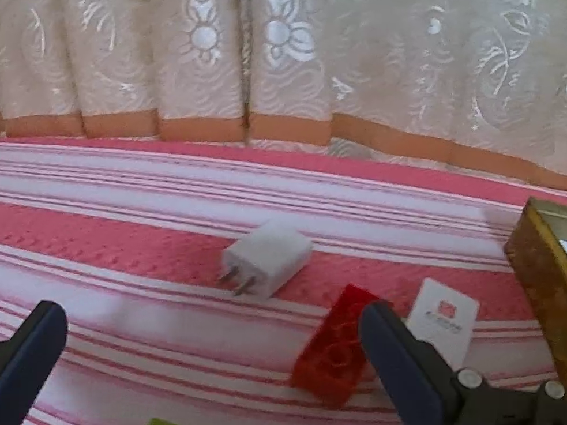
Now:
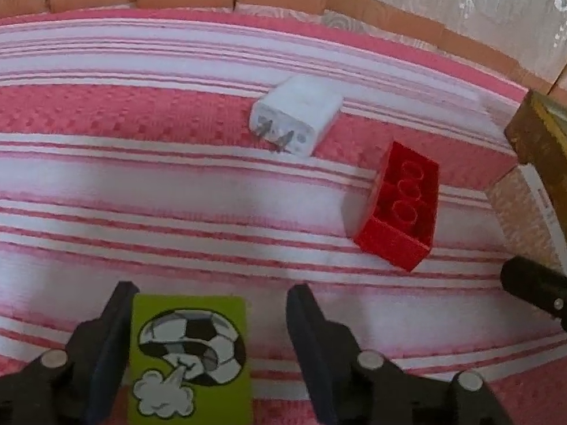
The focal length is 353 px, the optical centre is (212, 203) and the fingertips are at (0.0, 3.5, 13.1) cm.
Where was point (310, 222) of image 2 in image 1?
[254, 357]
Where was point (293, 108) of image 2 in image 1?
[256, 256]
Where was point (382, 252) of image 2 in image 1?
[311, 388]
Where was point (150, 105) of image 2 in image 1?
[146, 243]
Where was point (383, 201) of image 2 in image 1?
[317, 343]
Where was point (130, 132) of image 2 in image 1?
[123, 266]
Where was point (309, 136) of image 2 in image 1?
[267, 281]
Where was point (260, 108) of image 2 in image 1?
[228, 255]
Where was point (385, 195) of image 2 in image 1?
[321, 337]
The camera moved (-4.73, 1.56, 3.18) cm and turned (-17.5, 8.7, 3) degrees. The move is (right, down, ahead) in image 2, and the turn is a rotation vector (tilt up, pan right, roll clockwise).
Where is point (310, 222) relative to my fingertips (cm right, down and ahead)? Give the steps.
Same point in image 1: (254, 357)
Lens distortion: significant, but it mostly cancels in the depth
Corrected for the turn = (254, 357) rotated by (17.5, -8.7, -3) degrees = (203, 239)
Parallax in x = 203 - 310 = -107 px
Pixels from centre = 203 - 212 = -9 px
Depth = (focal length * move right - pixels from centre * move ahead) / parallax = (353 * (-4.73) - (-9) * 3.18) / (-107) = (-1669.69 - (-28.62)) / (-107) = -1641.07 / (-107) = 15.3 cm
Right of the camera ≈ 4.4 cm
Down from the camera ≈ 0.9 cm
From the fingertips = (right, down, depth) - fingertips = (4.4, 0.9, 15.3) - (0.0, 3.5, 13.1) = (4.4, -2.6, 2.2) cm
If I closed now, would that point be between the fingertips? no
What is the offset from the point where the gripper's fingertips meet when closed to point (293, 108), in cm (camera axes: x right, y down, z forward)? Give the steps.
Same point in image 1: (256, 256)
Lens distortion: small
Corrected for the turn = (256, 256) rotated by (17.5, -8.7, -3) degrees = (202, 146)
Parallax in x = 202 - 293 = -91 px
Pixels from centre = 202 - 212 = -10 px
Depth = (focal length * move right - pixels from centre * move ahead) / parallax = (353 * (-4.73) - (-10) * 3.18) / (-91) = (-1669.69 - (-31.8)) / (-91) = -1637.89 / (-91) = 18.0 cm
Right of the camera ≈ 4.4 cm
Down from the camera ≈ -5.0 cm
From the fingertips = (right, down, depth) - fingertips = (4.4, -5.0, 18.0) - (0.0, 3.5, 13.1) = (4.4, -8.5, 4.9) cm
If I closed now, would that point be between the fingertips? no
